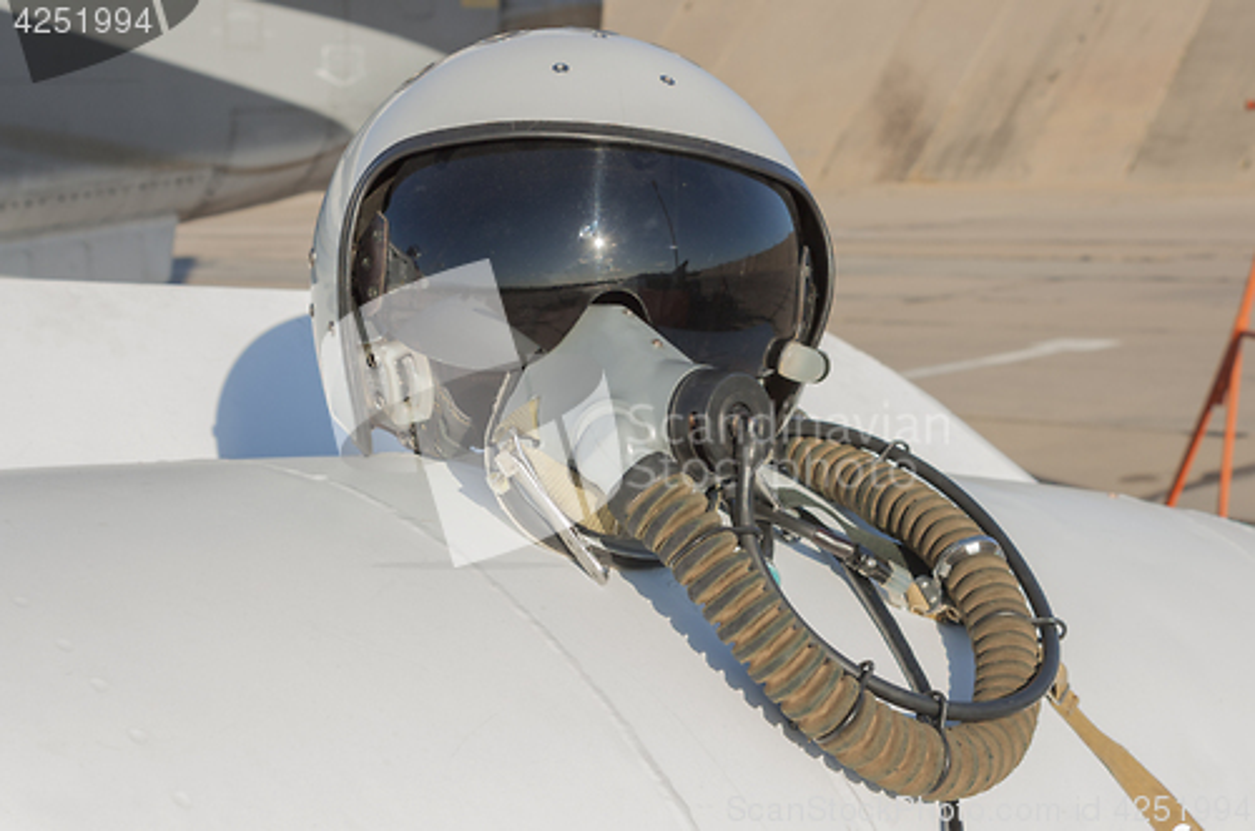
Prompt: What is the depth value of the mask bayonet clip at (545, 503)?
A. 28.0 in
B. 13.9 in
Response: A

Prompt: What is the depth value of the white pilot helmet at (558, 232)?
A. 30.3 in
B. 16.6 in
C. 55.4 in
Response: A

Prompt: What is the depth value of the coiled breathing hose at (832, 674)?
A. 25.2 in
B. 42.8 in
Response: A

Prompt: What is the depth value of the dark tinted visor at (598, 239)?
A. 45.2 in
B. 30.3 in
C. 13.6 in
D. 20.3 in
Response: B

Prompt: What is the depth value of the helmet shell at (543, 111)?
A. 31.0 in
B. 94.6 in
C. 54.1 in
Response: A

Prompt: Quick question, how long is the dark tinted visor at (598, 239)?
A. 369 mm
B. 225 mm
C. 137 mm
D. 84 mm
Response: B

